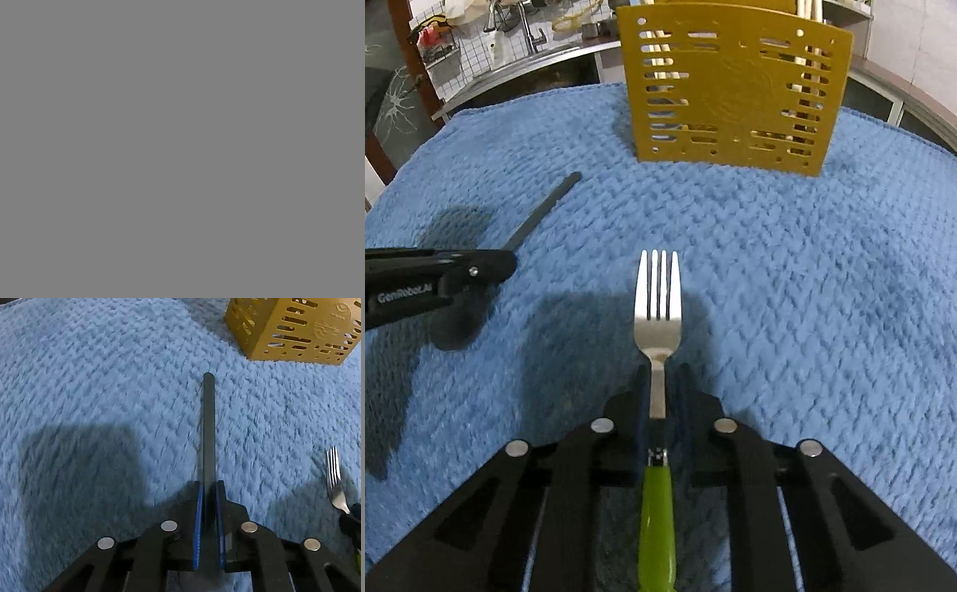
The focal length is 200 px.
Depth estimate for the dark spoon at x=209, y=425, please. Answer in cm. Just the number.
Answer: 14.1
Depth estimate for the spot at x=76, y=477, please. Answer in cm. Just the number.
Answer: 12.3
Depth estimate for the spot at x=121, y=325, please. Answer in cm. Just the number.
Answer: 18.1
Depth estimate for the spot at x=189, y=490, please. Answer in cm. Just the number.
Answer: 12.7
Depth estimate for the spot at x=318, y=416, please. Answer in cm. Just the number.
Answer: 15.8
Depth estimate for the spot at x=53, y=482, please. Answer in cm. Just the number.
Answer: 12.0
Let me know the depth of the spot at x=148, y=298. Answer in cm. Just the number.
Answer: 20.7
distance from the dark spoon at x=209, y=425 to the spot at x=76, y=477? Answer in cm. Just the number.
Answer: 9.9
